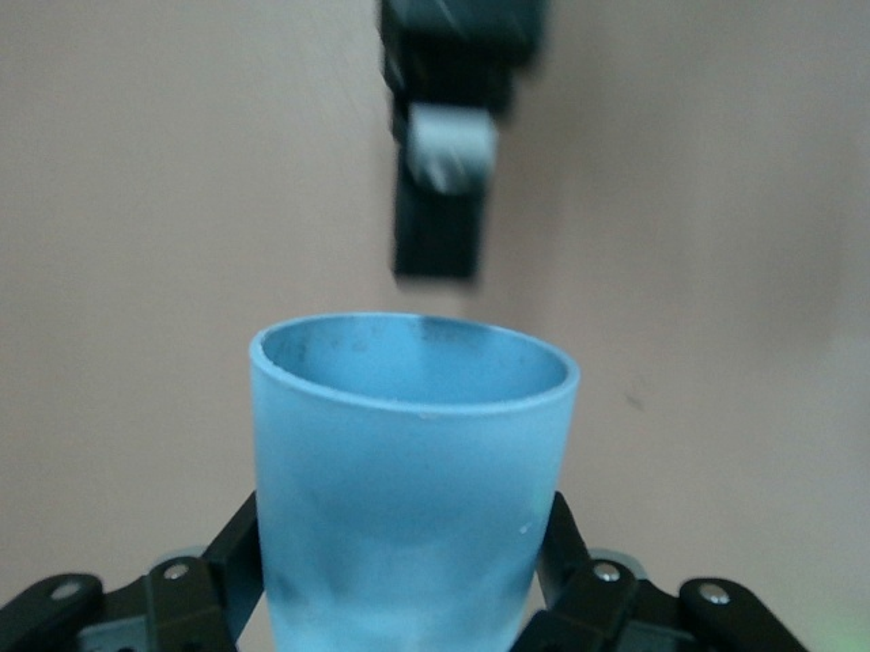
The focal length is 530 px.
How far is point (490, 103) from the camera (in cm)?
14.6
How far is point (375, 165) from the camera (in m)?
0.435
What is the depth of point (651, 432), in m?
0.476
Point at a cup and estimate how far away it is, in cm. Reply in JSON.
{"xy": [412, 431], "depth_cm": 9.2}
